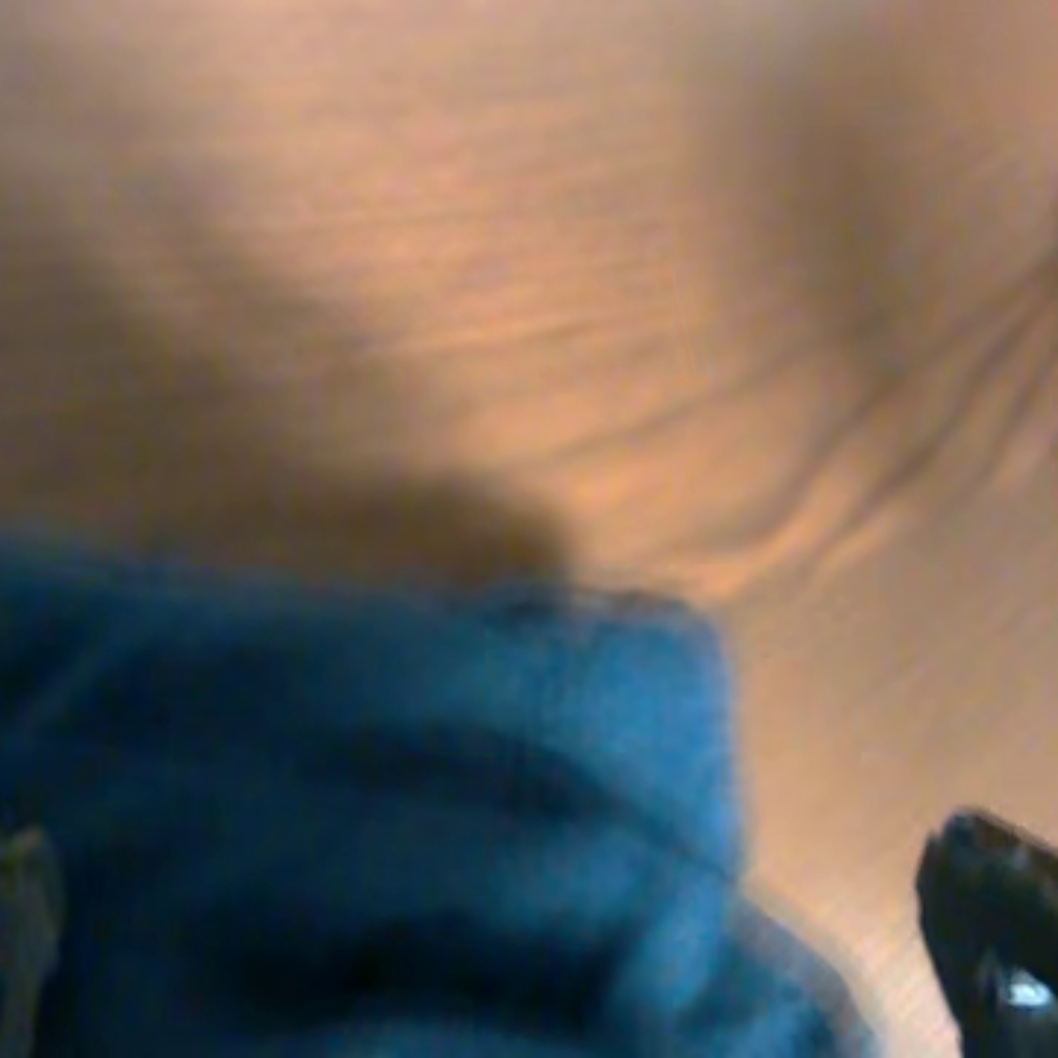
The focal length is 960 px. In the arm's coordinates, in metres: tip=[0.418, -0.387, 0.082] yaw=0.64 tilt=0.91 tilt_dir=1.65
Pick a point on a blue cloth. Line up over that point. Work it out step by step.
Blue cloth: at (377, 794)
Spot straight below the gripper: (281, 844)
Gap right in the picture: about 0.013 m
Gap up in the picture: about 0.007 m
Picture right, in the arm's axes = (cos(yaw), sin(yaw)) = (cos(0.64), sin(0.64)) = (0.802, 0.597)
Picture up, in the arm's axes = (-sin(yaw), cos(yaw)) = (-0.597, 0.802)
Move = gap right * picture right + gap up * picture up = 0.013 * (0.802, 0.597) + 0.007 * (-0.597, 0.802) = (0.006, 0.013) m
Goal = tip + move = (0.418, -0.387) + (0.006, 0.013) = (0.424, -0.374) m
Length of the move = sqrt(0.006^2 + 0.013^2) = 0.014 m
Lined up before moving (within 0.02 m)? 0.014 < 0.02, so yes
